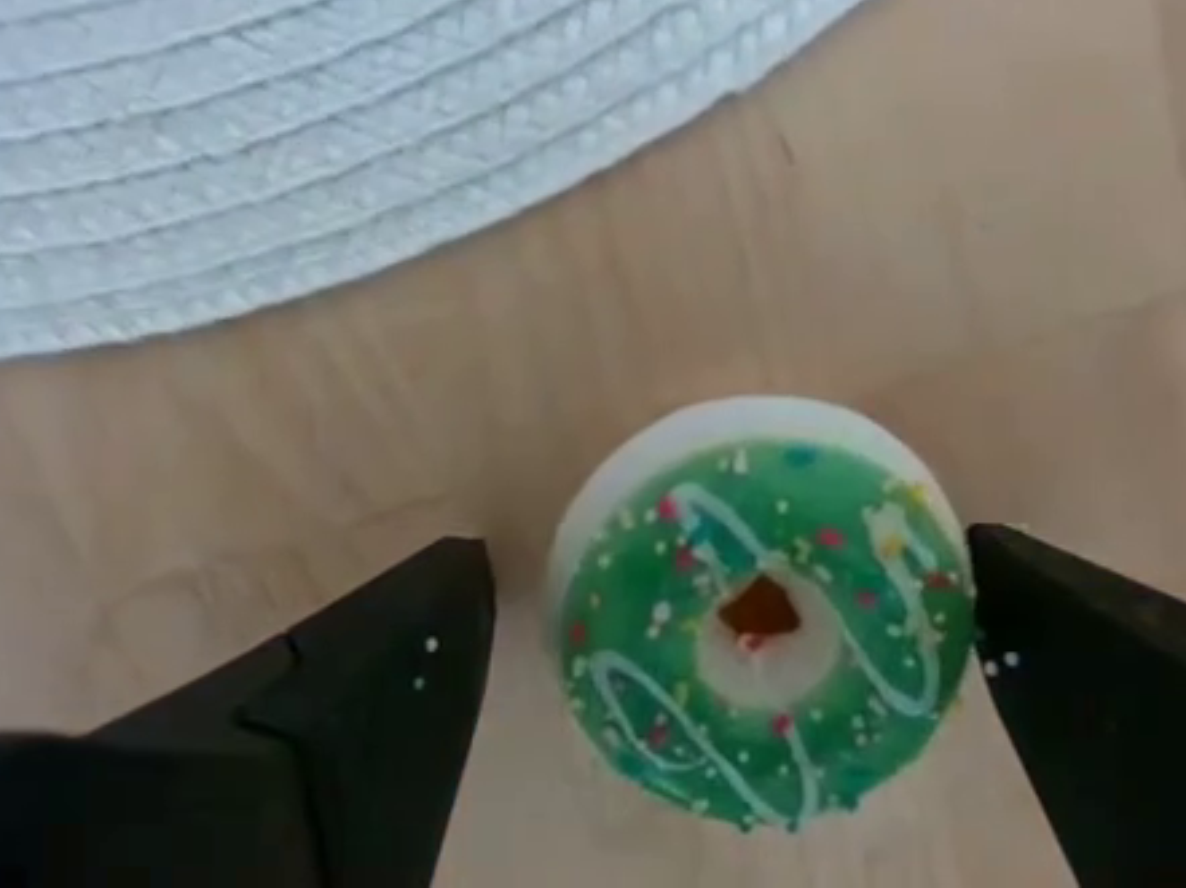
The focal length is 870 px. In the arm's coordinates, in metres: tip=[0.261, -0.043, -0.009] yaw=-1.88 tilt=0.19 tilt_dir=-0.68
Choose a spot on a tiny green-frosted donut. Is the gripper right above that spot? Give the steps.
Tiny green-frosted donut: pixel (766, 613)
Going straight down, the gripper lands at: (730, 557)
Offset right in the picture: about 0.001 m
Offset up in the picture: about 0.000 m
Picture right, in the arm's axes = (cos(yaw), sin(yaw)) = (cos(-1.88), sin(-1.88)) = (-0.304, -0.953)
Picture up, in the arm's axes = (-sin(yaw), cos(yaw)) = (0.953, -0.304)
Move = offset right * picture right + offset up * picture up = 0.001 * (-0.304, -0.953) + 0.000 * (0.953, -0.304) = (0.000, -0.001) m
New position = tip + move = (0.261, -0.043) + (0.000, -0.001) = (0.261, -0.044) m
Distance to move = sqrt(0.000^2 + (-0.001)^2) = 0.001 m
Lined up (within 0.02 m)? 0.001 < 0.02, so yes
